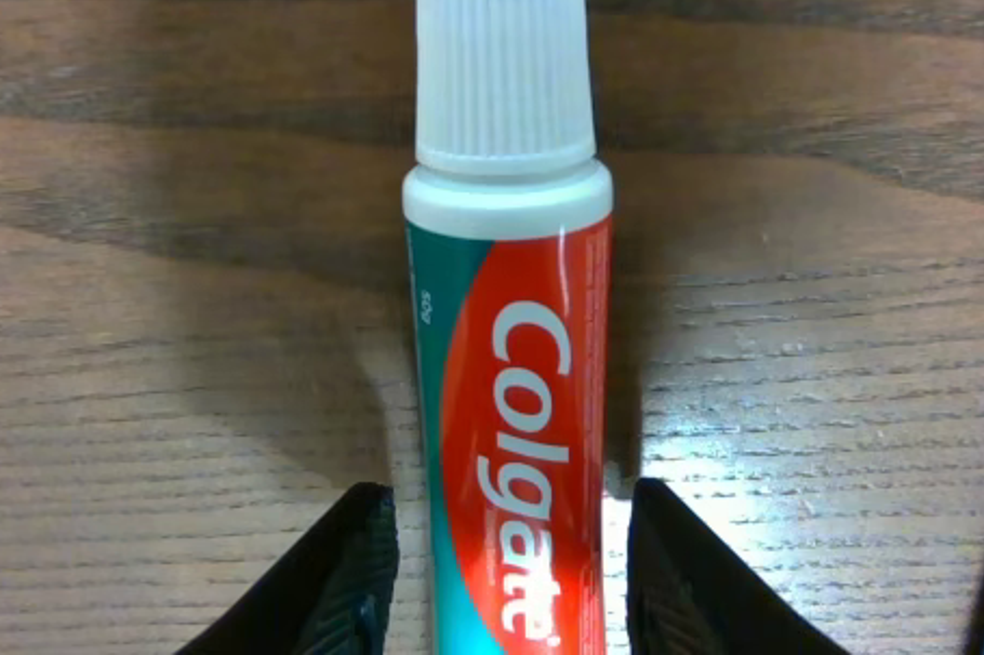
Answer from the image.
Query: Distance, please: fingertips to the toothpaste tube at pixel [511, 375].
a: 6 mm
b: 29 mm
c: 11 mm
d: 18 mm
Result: b
